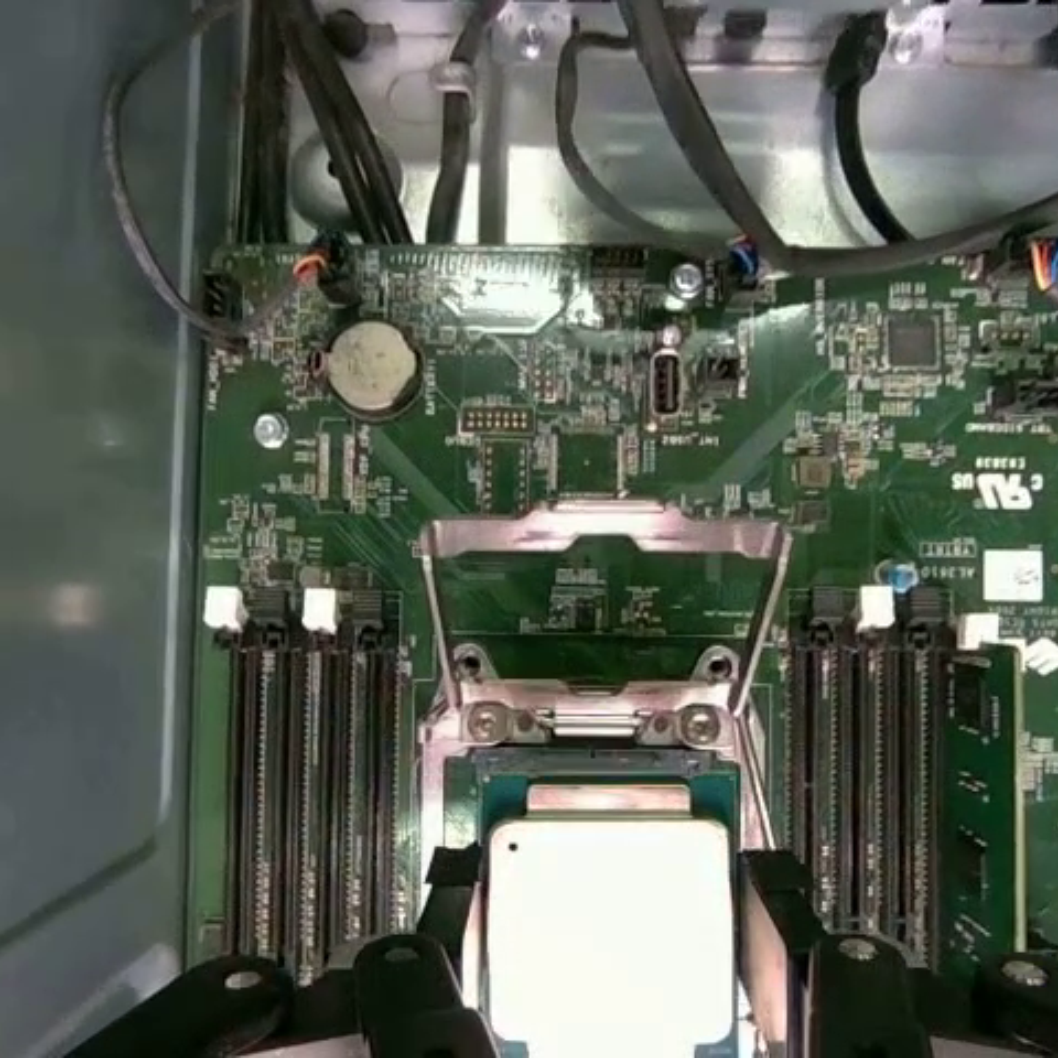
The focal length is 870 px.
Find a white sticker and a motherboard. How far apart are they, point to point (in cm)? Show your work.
White sticker: at (1010, 571), depth: about 19.5 cm
Motherboard: at (986, 501), depth: about 19.6 cm
Gap across the image: about 1.7 cm
Depth gap = 19.6 - 19.5 = 0.1 cm
Total distance = sqrt(gap across the image^2 + depth gap^2) = sqrt(1.7^2 + 0.1^2) = 1.7 cm
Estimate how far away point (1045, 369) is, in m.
0.20
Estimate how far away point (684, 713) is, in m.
0.19
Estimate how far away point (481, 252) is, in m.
0.20
